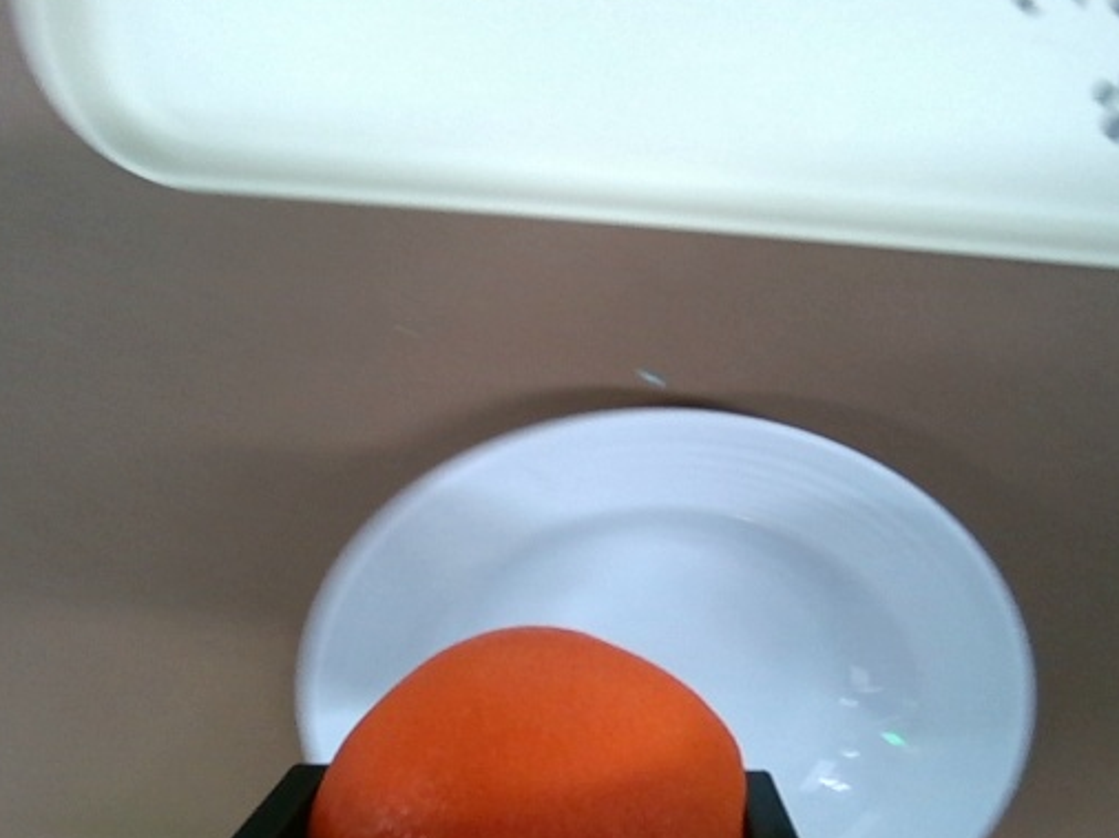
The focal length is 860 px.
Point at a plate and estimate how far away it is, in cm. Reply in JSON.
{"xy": [733, 547], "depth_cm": 25.3}
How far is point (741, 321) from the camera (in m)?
0.24
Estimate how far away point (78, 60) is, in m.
0.21
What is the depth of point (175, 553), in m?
0.28
